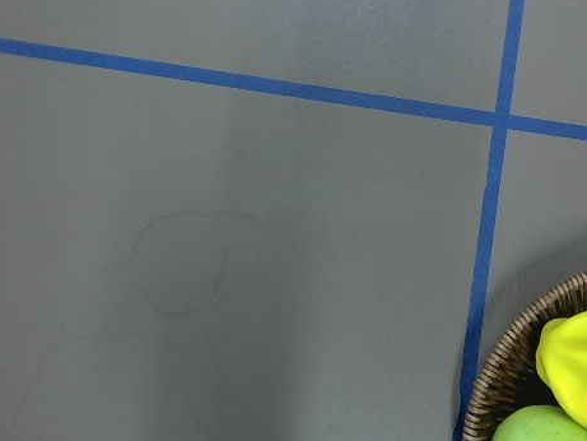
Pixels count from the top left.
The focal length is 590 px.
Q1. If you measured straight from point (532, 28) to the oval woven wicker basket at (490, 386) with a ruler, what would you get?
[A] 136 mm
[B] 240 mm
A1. B

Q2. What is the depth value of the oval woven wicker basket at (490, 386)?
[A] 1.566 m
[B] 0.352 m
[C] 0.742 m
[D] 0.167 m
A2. B

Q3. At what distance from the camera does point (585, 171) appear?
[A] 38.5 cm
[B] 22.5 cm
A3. A

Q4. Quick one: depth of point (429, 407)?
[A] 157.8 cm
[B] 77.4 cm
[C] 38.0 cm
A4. C

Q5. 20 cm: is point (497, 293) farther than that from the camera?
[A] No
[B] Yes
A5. B

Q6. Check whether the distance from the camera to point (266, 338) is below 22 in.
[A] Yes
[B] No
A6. A

